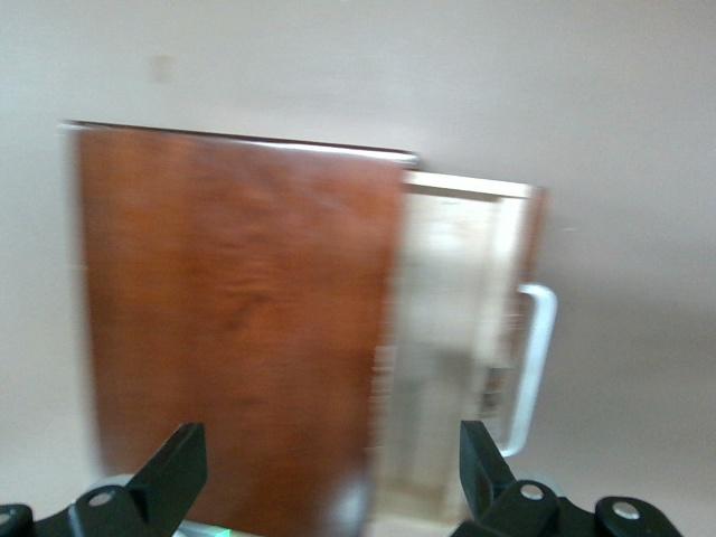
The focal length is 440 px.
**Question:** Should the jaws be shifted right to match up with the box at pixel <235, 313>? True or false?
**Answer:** False.

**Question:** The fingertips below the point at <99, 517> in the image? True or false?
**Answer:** False.

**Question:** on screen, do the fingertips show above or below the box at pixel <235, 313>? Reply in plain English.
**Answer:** The fingertips appear below the box at pixel <235, 313> in the image.

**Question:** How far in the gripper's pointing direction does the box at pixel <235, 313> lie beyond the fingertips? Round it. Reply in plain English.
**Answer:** 17 cm or so.

